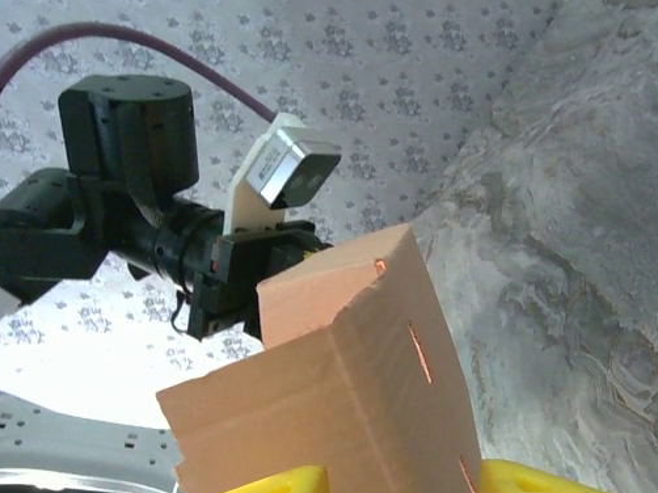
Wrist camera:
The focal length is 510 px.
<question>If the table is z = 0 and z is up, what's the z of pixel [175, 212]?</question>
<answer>approx. 29.3 cm</answer>
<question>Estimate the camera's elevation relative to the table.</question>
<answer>approx. 30.6 cm</answer>
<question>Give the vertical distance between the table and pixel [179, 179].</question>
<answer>approx. 30.2 cm</answer>
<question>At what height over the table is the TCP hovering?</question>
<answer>approx. 24.7 cm</answer>
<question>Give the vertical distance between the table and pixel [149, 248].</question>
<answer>approx. 29.5 cm</answer>
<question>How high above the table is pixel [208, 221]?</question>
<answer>approx. 27.4 cm</answer>
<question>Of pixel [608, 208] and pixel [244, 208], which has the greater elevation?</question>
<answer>pixel [244, 208]</answer>
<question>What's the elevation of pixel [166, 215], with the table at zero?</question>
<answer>approx. 29.7 cm</answer>
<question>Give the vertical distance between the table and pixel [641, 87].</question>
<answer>approx. 0.0 cm</answer>
